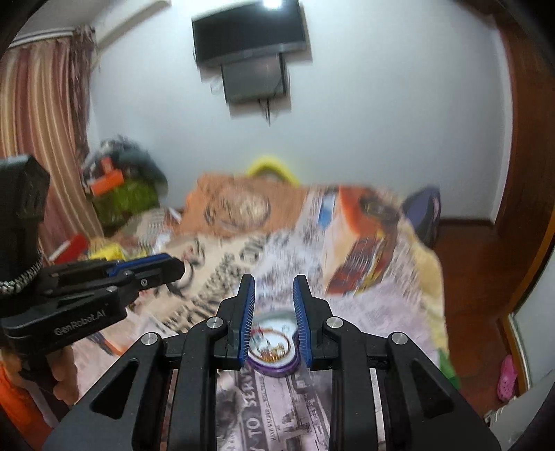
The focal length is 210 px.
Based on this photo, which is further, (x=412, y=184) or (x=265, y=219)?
(x=412, y=184)

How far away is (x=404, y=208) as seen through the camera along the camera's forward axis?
1228 millimetres

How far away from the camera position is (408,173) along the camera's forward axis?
124.6 centimetres

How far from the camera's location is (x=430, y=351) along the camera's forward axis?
0.690 ft

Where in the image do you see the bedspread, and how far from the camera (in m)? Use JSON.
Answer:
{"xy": [377, 308], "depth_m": 0.302}

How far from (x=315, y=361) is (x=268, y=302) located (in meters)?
0.30

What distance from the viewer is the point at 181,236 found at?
0.66m

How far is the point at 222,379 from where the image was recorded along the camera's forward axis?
0.24 meters

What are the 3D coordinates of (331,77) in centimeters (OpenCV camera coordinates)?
(37.6, -93.7, 103.6)

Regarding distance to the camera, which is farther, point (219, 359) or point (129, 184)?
point (129, 184)

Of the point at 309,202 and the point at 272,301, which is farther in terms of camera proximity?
the point at 309,202

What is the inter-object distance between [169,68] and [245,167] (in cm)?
101.5

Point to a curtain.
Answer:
[37, 138]

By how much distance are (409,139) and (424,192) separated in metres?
0.37

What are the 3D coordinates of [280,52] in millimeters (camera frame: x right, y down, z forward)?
(56, -1055, 952)

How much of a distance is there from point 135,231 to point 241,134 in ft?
3.04

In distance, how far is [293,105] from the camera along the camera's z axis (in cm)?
118.9

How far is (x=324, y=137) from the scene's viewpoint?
1.26m

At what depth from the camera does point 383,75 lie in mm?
941
